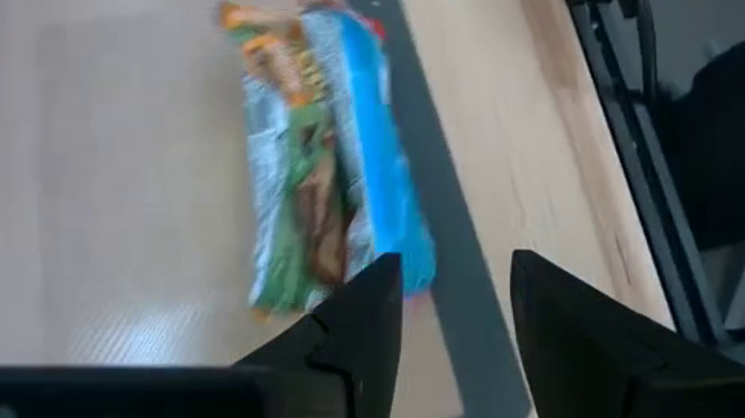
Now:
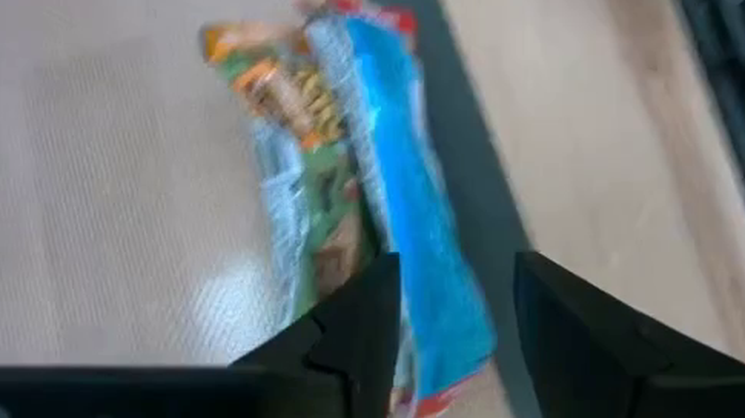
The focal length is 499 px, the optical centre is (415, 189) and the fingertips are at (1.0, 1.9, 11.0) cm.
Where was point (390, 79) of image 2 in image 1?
[367, 61]
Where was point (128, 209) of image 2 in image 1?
[128, 151]
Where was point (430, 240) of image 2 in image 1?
[393, 176]
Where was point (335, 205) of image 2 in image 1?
[314, 151]
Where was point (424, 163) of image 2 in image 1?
[390, 124]
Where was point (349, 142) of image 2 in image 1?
[331, 102]
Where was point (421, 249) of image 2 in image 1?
[386, 180]
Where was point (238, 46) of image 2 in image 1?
[247, 20]
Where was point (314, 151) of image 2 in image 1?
[300, 107]
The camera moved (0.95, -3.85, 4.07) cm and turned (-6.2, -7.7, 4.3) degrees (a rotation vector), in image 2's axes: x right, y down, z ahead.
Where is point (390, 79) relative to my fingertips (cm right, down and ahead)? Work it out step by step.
Same point in image 1: (367, 61)
Lens distortion: small
With the camera's turn undone = (367, 61) rotated by (6.2, 7.7, -4.3) degrees = (422, 4)
Disparity in y = 4 - 79 = -75 px
Pixels from centre = 4 - 189 = -185 px
Depth = (focal length · move down - pixels from centre · move ahead) / disparity = (499 · (-3.85) - (-185) · 4.07) / (-75) = (-1921.15 - (-752.95)) / (-75) = -1168.2 / (-75) = 15.6 cm
Right of the camera = (x - centre x) · depth / focal length = (390 - 415) · 15.6 / 499 = -0.8 cm
Down from the camera = (y - centre y) · depth / focal length = (79 - 189) · 15.6 / 499 = -3.4 cm
Offset = (right, down, depth) - fingertips = (-0.8, -3.4, 15.6) - (1.0, 1.9, 11.0) = (-1.8, -5.3, 4.6) cm
Is that point where the fingertips would close? no
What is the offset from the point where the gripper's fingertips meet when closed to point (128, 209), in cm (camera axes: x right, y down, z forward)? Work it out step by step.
Same point in image 1: (128, 151)
Lens distortion: small
With the camera's turn undone = (128, 151) rotated by (6.2, 7.7, -4.3) degrees = (205, 118)
Disparity in y = 118 - 209 = -91 px
Pixels from centre = 118 - 189 = -71 px
Depth = (focal length · move down - pixels from centre · move ahead) / disparity = (499 · (-3.85) - (-71) · 4.07) / (-91) = (-1921.15 - (-288.97)) / (-91) = -1632.18 / (-91) = 17.9 cm
Right of the camera = (x - centre x) · depth / focal length = (128 - 415) · 17.9 / 499 = -10.3 cm
Down from the camera = (y - centre y) · depth / focal length = (209 - 189) · 17.9 / 499 = 0.7 cm
Offset = (right, down, depth) - fingertips = (-10.3, 0.7, 17.9) - (1.0, 1.9, 11.0) = (-11.3, -1.2, 6.9) cm
Is that point where the fingertips would close? no
